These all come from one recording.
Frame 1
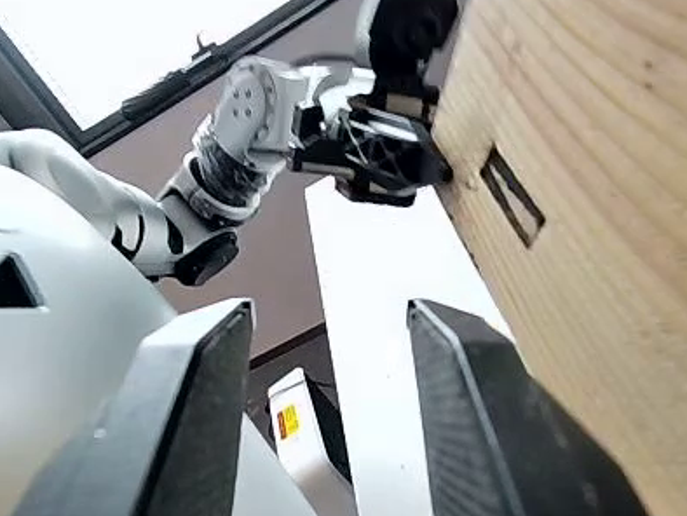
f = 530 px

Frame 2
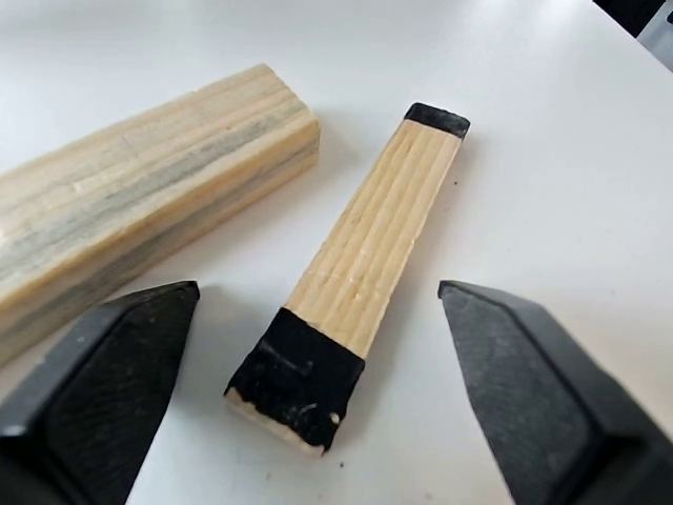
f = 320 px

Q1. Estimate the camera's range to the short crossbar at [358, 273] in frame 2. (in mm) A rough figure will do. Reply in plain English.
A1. About 93mm.

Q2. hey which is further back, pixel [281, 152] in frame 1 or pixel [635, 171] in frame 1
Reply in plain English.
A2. My answer is pixel [281, 152] in frame 1.

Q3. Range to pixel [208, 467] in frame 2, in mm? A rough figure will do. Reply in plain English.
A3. It's 74mm away.

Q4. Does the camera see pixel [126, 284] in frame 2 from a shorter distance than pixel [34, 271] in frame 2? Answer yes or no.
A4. no

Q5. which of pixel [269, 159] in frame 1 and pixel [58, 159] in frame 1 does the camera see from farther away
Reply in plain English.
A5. Pixel [269, 159] in frame 1, I'd say.

